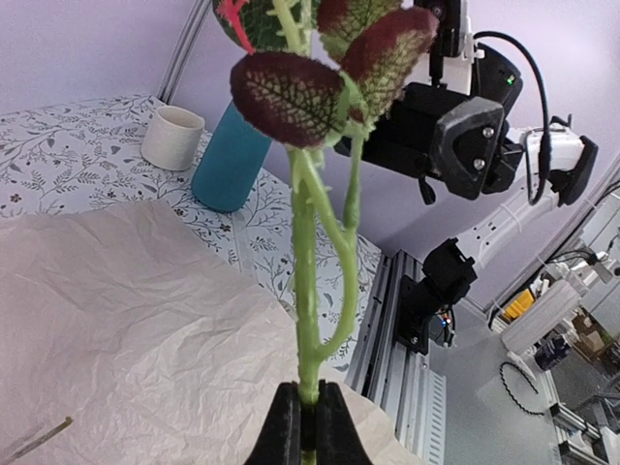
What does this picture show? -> It shows a robot gripper holding a leafy plant stem over a table with crinkled paper, two containers and another robot arm nearby.
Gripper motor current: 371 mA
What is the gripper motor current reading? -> 371 mA
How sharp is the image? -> The image is reasonably clear, though a little soft in places.
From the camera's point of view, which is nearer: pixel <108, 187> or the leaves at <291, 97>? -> The leaves at <291, 97>
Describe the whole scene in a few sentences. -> A gripper holds a green plant stem with dark reddish and green leaves above a table covered with a leaf-patterned cloth and a sheet of crinkled pale paper. A white cup-like container and a teal container stand near the back of the table. On the right are a black and white robot arm, metal rails and some cluttered equipment, with a pale lilac wall behind.
